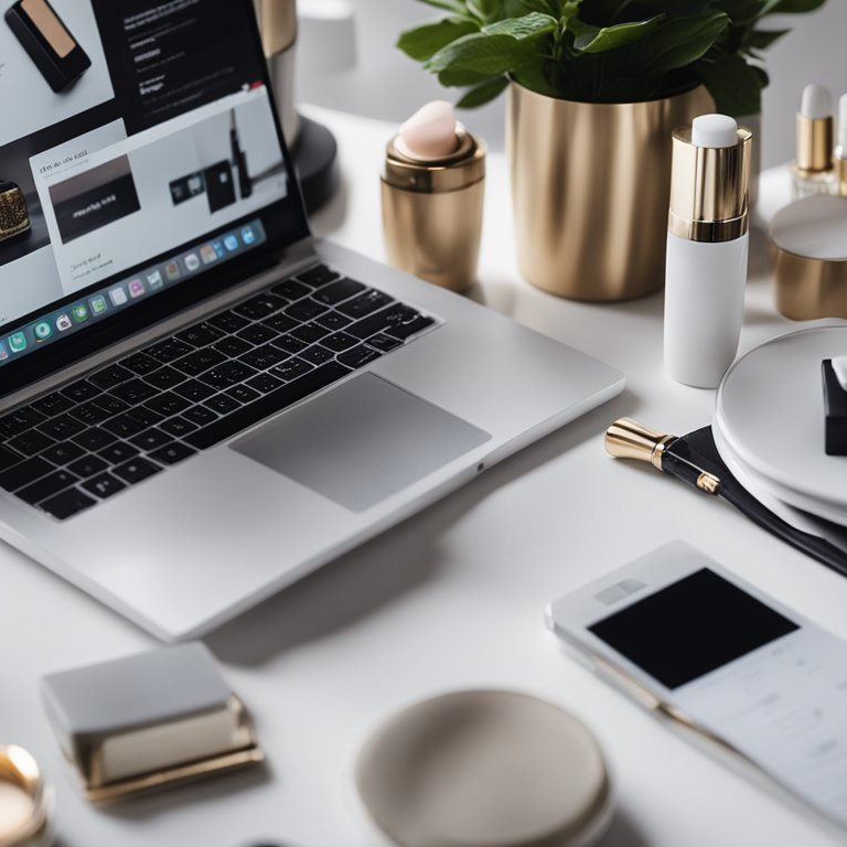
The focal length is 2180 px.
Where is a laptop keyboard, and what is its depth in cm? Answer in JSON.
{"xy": [185, 390], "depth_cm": 112.0}
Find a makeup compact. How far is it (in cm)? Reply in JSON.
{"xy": [148, 721], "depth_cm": 89.9}
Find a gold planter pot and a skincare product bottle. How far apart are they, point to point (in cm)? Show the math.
Gold planter pot: at (593, 190), depth ~ 117.6 cm
Skincare product bottle: at (706, 248), depth ~ 109.1 cm
Difference in the image plane ~ 6.0 cm
Depth difference = 117.6 - 109.1 = 8.5 cm
Straight-line distance = sqrt(difference in the image plane**2 + depth difference**2) = sqrt(6.0**2 + 8.5**2) = 10.4 cm
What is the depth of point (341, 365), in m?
1.132
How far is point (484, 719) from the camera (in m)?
0.902
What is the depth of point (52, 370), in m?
1.131
